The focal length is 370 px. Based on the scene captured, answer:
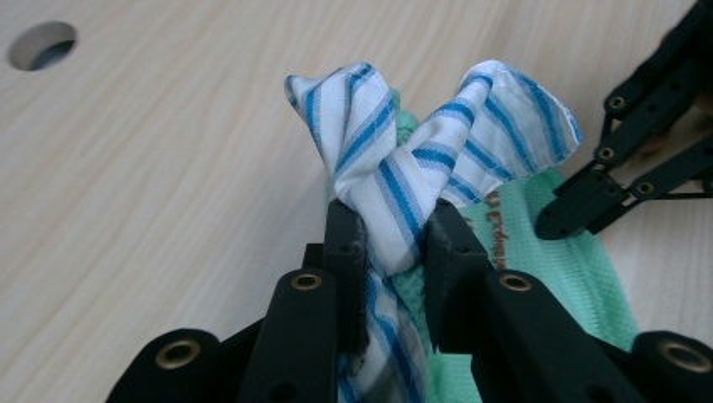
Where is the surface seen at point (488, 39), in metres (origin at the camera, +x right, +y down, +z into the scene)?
(0.091, -0.113, 0.251)

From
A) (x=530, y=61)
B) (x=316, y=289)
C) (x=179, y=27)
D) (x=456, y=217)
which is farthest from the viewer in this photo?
(x=179, y=27)

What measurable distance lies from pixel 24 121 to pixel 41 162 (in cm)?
3.9

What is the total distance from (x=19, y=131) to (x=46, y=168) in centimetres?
4.0

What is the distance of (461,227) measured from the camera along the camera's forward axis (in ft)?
0.285

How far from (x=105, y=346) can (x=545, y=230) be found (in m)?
0.225

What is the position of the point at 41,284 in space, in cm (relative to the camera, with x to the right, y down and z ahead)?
(-16.9, 4.4, 19.4)

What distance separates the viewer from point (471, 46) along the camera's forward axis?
250 mm

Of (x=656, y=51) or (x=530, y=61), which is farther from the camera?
(x=530, y=61)

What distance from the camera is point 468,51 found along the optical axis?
24.9 cm

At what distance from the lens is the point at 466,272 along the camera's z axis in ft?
0.250

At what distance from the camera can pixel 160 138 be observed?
0.751ft

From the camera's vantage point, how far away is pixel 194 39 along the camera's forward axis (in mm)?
263

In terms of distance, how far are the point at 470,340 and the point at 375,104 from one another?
61 millimetres

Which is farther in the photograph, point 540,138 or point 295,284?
point 540,138

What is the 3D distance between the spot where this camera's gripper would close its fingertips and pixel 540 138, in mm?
58

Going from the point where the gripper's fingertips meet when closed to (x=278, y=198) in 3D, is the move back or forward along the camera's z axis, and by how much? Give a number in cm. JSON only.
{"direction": "forward", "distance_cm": 9.5}

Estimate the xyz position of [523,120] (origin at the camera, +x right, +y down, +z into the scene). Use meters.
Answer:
(0.054, -0.026, 0.117)

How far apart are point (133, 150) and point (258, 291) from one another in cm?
12.4

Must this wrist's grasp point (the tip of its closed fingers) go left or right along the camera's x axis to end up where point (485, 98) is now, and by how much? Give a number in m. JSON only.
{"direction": "right", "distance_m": 0.030}

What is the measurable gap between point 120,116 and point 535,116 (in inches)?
9.70

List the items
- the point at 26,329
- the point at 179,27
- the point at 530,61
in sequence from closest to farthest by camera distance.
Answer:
1. the point at 26,329
2. the point at 530,61
3. the point at 179,27

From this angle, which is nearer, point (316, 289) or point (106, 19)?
point (316, 289)

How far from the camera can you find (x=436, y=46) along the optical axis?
252 millimetres

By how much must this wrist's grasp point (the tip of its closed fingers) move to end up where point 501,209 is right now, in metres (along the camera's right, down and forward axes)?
(0.066, -0.004, 0.075)

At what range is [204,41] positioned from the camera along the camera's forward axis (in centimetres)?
26.2

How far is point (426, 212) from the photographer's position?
0.311 feet
